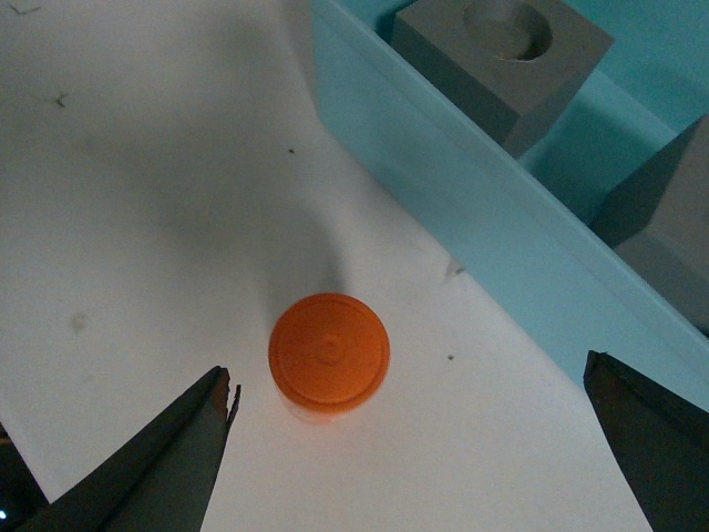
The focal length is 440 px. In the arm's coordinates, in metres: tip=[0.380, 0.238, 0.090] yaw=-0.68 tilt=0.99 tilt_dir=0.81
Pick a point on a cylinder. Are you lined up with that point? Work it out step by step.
Cylinder: at (329, 355)
Spot straight below the gripper: (352, 413)
Gap right in the image: about -0.010 m
Gap up in the image: about 0.020 m
Image right, in the arm's axes = (cos(yaw), sin(yaw)) = (cos(-0.68), sin(-0.68)) = (0.778, -0.629)
Image up, in the arm's axes = (-sin(yaw), cos(yaw)) = (0.629, 0.778)
Move = gap right * image right + gap up * image up = -0.010 * (0.778, -0.629) + 0.020 * (0.629, 0.778) = (0.005, 0.022) m
Target = tip + move = (0.380, 0.238) + (0.005, 0.022) = (0.385, 0.260) m
Distance to move = sqrt(0.005^2 + 0.022^2) = 0.023 m
Lined up (within 0.02 m)? 0.023 >= 0.02, so no
